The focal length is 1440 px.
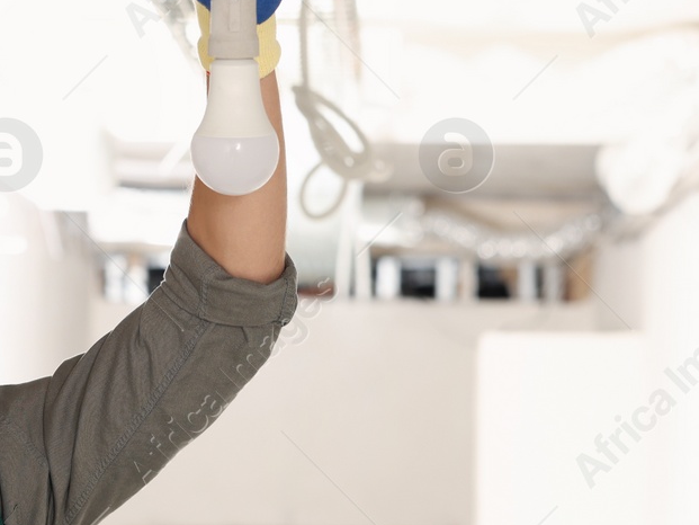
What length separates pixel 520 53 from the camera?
170 inches

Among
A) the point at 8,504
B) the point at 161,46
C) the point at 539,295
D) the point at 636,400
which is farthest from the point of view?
the point at 539,295

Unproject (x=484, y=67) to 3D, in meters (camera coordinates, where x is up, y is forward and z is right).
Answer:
(0.56, 4.27, 0.39)

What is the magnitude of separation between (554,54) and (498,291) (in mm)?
1683

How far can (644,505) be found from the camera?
4981 mm

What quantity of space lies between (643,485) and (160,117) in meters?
2.06

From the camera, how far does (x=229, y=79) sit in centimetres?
108

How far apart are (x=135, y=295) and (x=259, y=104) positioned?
4.79 metres

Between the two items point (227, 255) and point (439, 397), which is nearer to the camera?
point (227, 255)

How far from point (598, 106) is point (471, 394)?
187 cm

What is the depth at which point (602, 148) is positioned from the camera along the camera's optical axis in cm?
460

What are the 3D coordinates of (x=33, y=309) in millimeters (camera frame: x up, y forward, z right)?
(-140, 4310, -961)

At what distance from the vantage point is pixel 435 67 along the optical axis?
4.30 meters

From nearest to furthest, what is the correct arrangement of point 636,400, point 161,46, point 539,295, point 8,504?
point 8,504 → point 161,46 → point 636,400 → point 539,295

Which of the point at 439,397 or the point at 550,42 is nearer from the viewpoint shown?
the point at 550,42

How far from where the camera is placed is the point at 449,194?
5.53 metres

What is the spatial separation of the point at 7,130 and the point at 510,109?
1.61 meters

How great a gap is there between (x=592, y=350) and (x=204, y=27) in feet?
12.8

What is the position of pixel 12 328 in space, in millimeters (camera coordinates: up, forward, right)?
(-181, 3943, -937)

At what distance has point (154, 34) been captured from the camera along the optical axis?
407cm

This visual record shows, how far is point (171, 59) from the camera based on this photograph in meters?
4.33

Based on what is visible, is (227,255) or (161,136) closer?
(227,255)

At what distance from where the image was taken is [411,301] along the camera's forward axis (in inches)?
230
